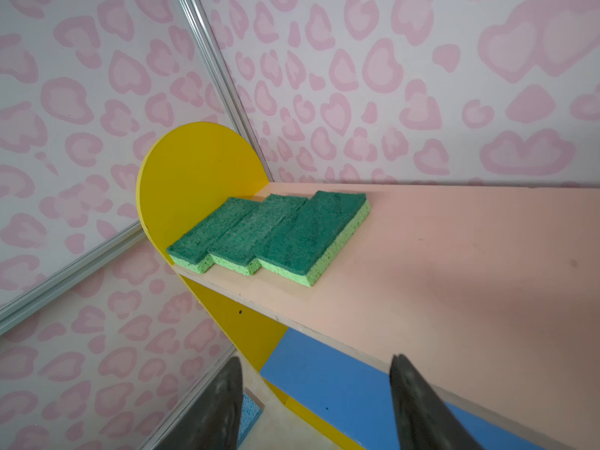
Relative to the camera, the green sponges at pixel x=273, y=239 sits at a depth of 26.9 cm.
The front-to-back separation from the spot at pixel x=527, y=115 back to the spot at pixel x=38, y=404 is 20.6 cm.
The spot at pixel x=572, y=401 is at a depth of 11.1 cm.
